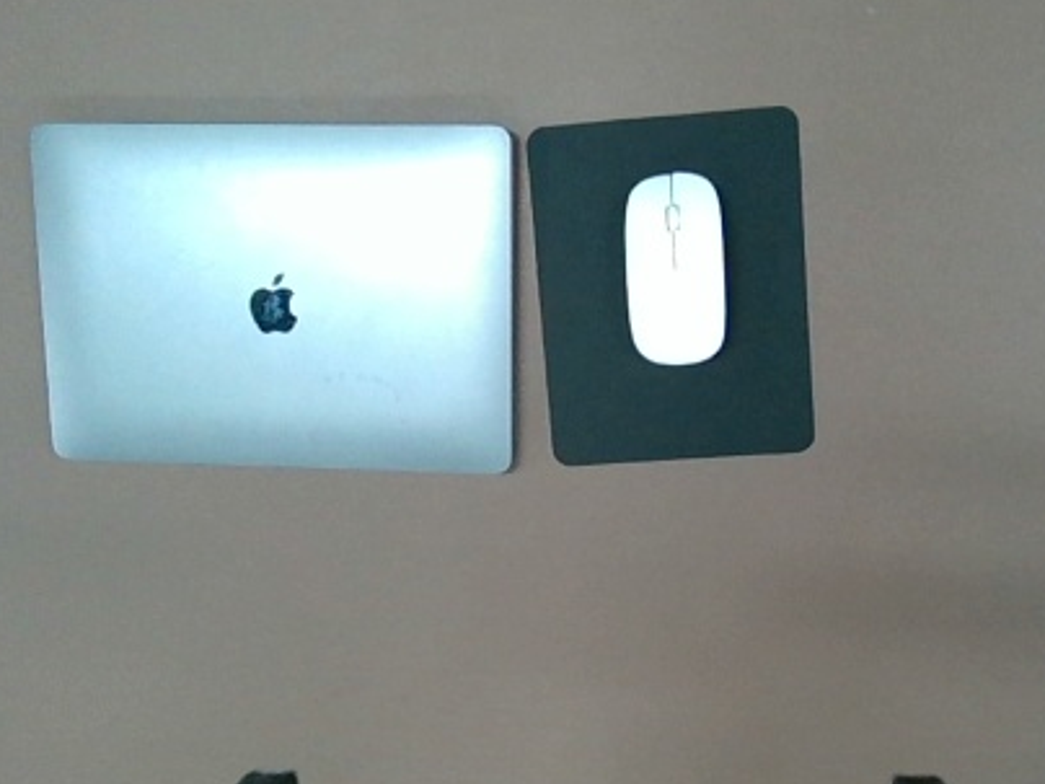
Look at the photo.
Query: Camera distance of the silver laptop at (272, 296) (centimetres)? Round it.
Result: about 63 cm
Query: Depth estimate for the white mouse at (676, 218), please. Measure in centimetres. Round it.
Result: about 60 cm
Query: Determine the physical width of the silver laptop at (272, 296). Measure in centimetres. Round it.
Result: about 21 cm
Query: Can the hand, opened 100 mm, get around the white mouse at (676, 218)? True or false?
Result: true
